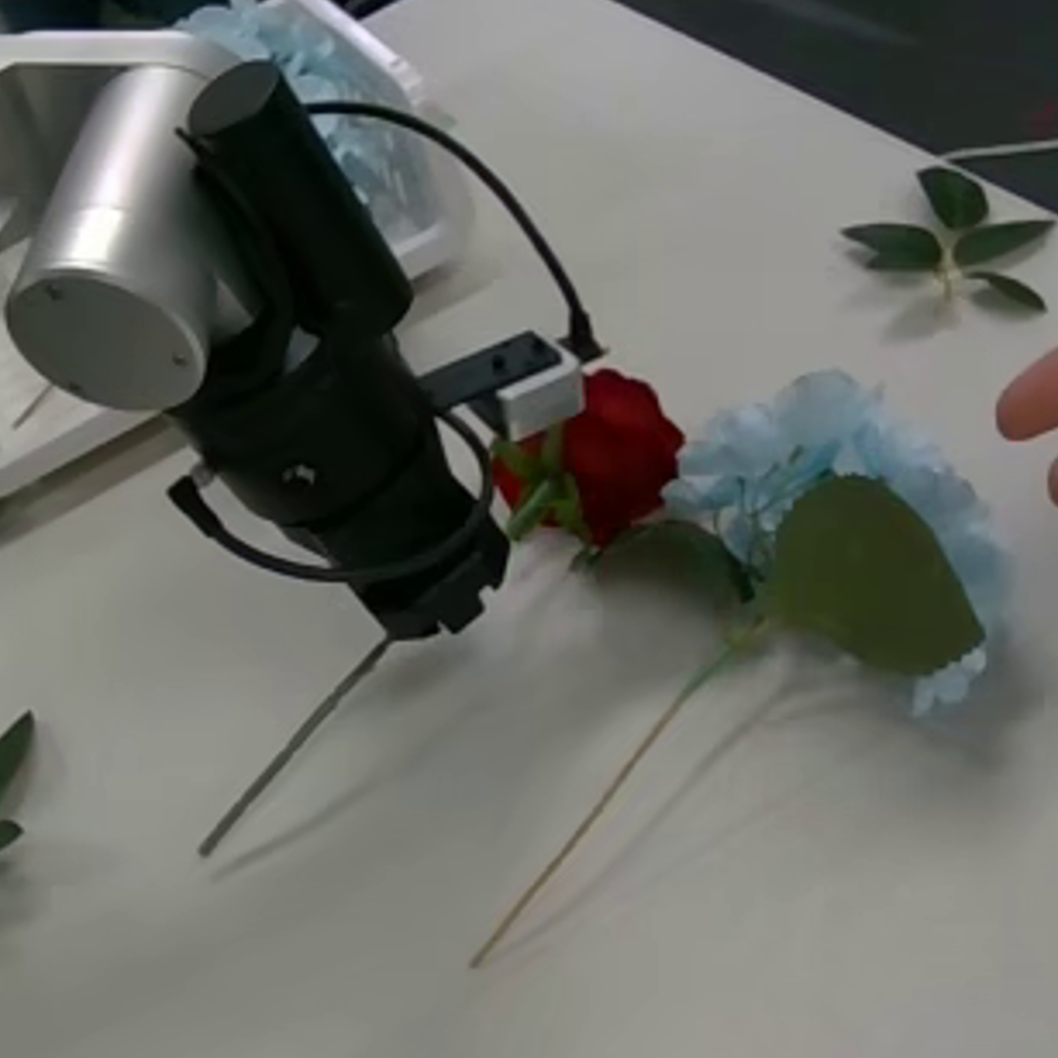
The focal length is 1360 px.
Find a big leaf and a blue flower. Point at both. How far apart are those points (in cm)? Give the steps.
Big leaf: pixel (849, 563), depth ≈ 53.1 cm
Blue flower: pixel (746, 477), depth ≈ 59.4 cm
Offset in the image plane ≈ 5.0 cm
Depth offset = 59.4 - 53.1 = 6.3 cm
Distance = sqrt(offset in the image plane^2 + depth offset^2) = sqrt(5.0^2 + 6.3^2) = 8.0 cm
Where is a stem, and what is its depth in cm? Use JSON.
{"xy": [746, 639], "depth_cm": 61.2}
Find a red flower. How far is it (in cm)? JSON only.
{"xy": [625, 446], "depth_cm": 63.3}
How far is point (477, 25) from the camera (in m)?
1.107
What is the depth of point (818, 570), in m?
0.545
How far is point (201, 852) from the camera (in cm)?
63.3
